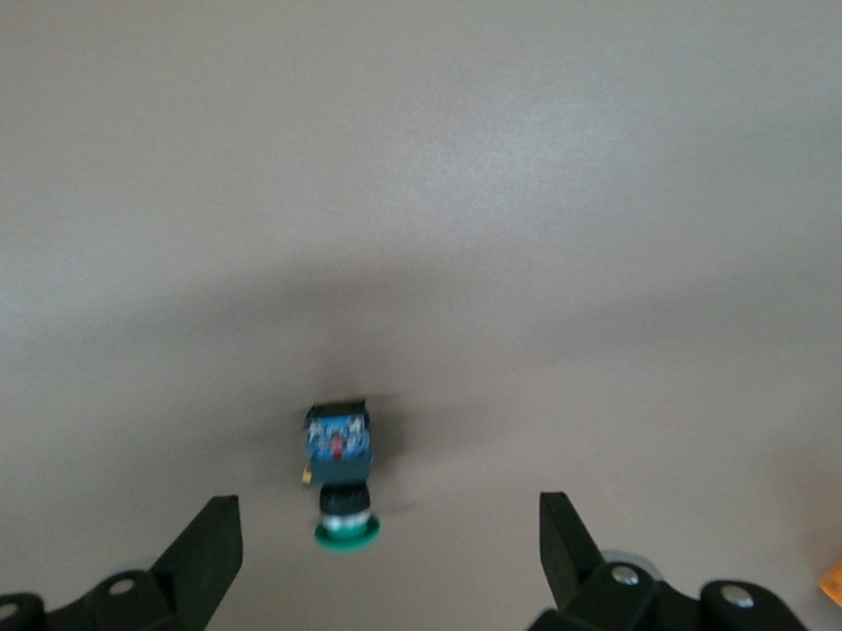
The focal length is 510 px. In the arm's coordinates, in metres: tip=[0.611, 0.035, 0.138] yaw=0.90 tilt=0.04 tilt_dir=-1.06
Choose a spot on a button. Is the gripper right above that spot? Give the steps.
Button: at (341, 467)
Where the gripper would land: (407, 381)
Error right in the image ≈ -0.036 m
Error up in the image ≈ -0.041 m
Image right, in the arm's axes = (cos(yaw), sin(yaw)) = (cos(0.90), sin(0.90)) = (0.622, 0.783)
Image up, in the arm's axes = (-sin(yaw), cos(yaw)) = (-0.783, 0.622)
Move = error right × image right + error up × image up = -0.036 × (0.622, 0.783) + (-0.041) × (-0.783, 0.622) = (0.010, -0.054) m
New position = tip + move = (0.611, 0.035) + (0.010, -0.054) = (0.621, -0.019) m
Length of the move = √(0.010² + (-0.054)²) = 0.055 m
Lined up (within 0.02 m)? 0.055 ≥ 0.02, so no
